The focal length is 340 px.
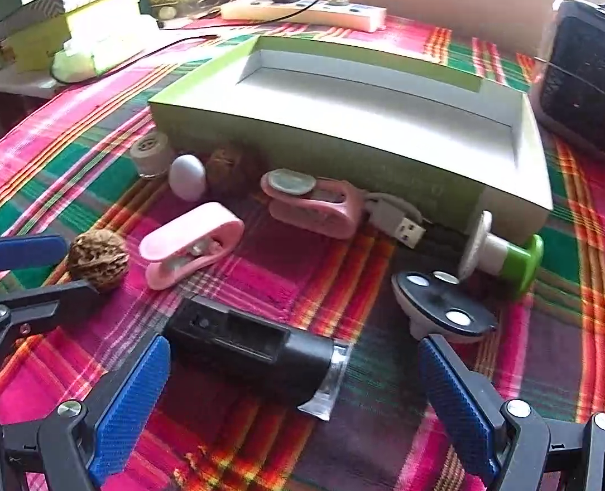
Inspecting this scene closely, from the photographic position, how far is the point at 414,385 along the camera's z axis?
120 mm

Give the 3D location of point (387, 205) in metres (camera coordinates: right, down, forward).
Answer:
(0.041, -0.019, 0.161)

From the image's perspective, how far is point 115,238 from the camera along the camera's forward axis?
0.143m

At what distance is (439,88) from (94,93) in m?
0.352

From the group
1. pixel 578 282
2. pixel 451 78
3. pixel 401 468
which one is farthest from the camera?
pixel 451 78

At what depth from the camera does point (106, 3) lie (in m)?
0.366

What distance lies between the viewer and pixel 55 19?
327 millimetres

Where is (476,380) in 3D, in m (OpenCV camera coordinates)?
(0.049, 0.037, 0.081)

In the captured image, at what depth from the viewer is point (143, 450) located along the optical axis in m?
0.102

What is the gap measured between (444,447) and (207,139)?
200 mm

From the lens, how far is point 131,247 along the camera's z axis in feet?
0.541

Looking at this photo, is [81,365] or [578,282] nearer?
[81,365]

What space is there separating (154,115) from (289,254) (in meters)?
0.133

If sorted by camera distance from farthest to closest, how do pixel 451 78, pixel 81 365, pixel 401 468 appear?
pixel 451 78 → pixel 81 365 → pixel 401 468

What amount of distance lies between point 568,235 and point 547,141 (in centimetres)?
11.6

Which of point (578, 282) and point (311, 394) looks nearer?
point (311, 394)

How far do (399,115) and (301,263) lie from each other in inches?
6.02

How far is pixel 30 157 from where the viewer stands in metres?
0.233

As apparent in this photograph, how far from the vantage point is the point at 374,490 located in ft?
0.313

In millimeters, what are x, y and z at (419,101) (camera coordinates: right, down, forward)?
(97, -119, 254)

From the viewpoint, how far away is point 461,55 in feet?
1.187

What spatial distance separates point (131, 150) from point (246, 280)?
0.117 m

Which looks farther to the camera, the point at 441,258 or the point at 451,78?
the point at 451,78
